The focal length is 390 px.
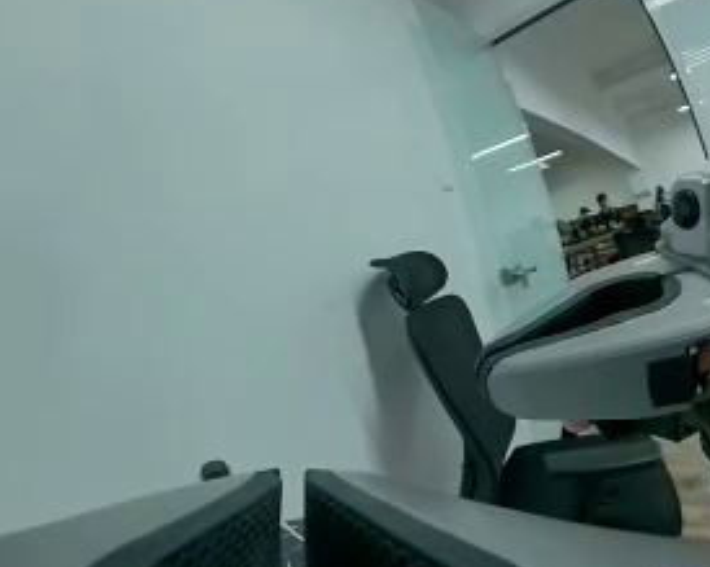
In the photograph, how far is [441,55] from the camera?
1.91 m

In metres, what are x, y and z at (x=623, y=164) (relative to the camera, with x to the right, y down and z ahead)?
(3.640, -1.592, 4.803)

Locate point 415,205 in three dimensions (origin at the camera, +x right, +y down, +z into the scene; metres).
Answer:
(0.235, -0.296, 1.491)

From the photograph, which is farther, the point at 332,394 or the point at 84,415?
the point at 332,394

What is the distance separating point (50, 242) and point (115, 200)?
0.17m

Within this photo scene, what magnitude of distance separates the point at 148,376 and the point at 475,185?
5.297 feet

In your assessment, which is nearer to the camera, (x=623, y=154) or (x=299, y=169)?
(x=299, y=169)

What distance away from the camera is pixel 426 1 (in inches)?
78.64

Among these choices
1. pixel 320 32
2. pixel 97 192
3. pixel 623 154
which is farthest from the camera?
pixel 623 154

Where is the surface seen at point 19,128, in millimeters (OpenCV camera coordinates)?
(-701, -346, 619)

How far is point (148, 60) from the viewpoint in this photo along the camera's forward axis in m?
0.85

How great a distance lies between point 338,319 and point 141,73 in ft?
2.83

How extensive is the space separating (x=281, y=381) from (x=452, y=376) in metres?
0.44

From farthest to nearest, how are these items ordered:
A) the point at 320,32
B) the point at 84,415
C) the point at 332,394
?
the point at 320,32
the point at 332,394
the point at 84,415

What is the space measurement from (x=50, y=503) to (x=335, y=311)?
2.787 feet

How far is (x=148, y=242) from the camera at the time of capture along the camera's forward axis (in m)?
0.79

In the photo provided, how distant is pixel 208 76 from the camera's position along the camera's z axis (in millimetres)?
973

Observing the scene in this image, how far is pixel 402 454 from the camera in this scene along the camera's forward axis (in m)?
1.22

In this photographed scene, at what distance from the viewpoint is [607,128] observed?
15.511 ft

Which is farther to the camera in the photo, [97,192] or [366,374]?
[366,374]

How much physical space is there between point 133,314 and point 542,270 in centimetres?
206.0

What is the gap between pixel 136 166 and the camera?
796 mm

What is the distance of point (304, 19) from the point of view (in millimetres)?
1292
